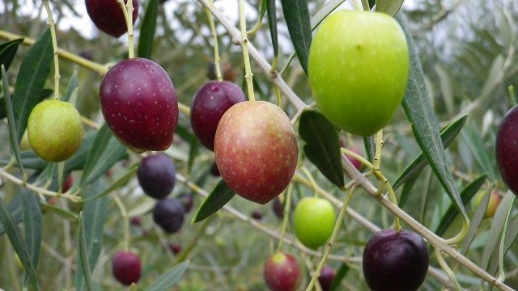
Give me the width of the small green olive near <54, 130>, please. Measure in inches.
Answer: 0.7 inches
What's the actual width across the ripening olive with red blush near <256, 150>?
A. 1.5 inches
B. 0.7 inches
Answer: B
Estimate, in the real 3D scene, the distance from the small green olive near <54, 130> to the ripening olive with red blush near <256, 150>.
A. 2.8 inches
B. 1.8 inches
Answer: A
